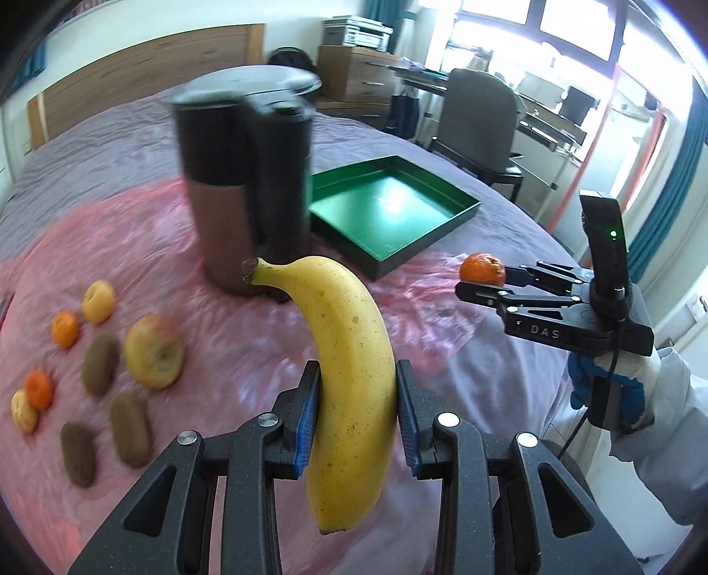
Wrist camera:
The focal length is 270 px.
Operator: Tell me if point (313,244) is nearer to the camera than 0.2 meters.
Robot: nope
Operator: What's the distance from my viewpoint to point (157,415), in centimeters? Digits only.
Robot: 19.0
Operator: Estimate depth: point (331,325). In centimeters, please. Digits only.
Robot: 10.1
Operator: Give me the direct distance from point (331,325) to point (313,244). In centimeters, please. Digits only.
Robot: 27.4
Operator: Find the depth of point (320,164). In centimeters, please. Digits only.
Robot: 50.7
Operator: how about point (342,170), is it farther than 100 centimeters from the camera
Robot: nope
